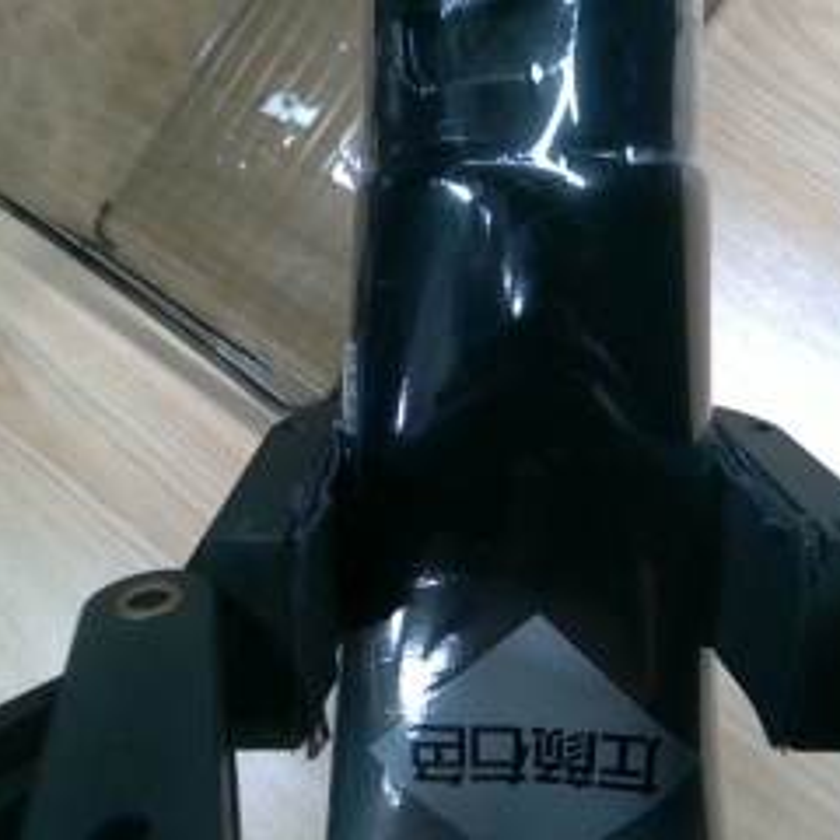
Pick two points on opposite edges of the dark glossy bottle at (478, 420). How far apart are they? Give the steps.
Real size: about 4.0 cm
Edges: (344, 420), (705, 420)
Apparent size = 705 - 344 = 361 px
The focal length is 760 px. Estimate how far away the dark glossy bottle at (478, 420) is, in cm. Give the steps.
Depth = focal length * real size / apparent size = 760 * 4.0 / 361 = 8.4 cm
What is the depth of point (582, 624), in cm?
7.8
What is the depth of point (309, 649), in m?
0.075
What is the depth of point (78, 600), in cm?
25.1
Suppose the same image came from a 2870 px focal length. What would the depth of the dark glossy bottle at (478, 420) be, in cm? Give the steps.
Depth = focal length * real size / apparent size = 2870 * 4.0 / 361 = 31.8 cm
